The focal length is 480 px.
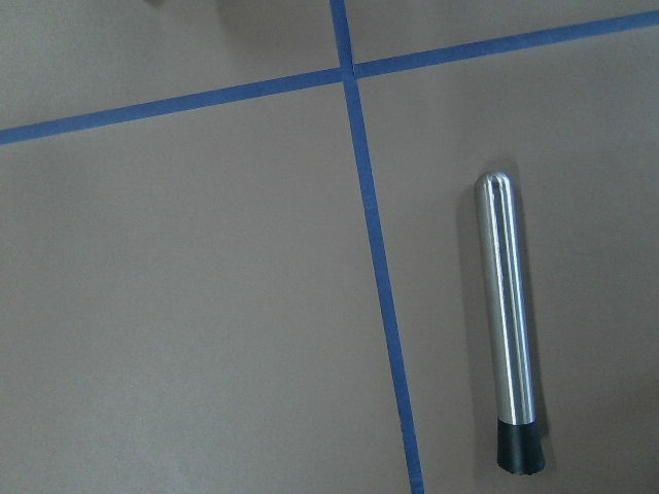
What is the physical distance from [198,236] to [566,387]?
29.0 cm

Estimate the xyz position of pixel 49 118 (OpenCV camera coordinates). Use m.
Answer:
(-0.196, -0.092, 0.334)

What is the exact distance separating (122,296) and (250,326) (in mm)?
96

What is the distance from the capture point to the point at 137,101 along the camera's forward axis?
332 millimetres

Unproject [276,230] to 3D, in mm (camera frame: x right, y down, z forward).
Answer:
(-38, -14, 341)

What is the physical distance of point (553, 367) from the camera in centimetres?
34.9

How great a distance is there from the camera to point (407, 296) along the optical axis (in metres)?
0.34

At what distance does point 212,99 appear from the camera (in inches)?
13.02

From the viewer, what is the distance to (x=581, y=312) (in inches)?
13.55

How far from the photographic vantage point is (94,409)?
1.171ft

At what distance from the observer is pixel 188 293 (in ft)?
1.14

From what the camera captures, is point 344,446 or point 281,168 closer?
point 281,168

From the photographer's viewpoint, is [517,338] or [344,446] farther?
[344,446]

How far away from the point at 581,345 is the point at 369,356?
0.505ft

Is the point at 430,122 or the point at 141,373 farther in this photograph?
the point at 141,373

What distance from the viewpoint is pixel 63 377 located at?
0.35 meters

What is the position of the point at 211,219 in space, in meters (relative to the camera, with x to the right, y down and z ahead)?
(-0.084, -0.021, 0.340)

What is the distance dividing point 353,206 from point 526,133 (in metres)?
0.13

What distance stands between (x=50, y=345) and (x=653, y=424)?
449 mm

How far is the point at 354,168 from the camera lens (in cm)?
33.5

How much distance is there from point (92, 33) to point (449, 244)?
287mm
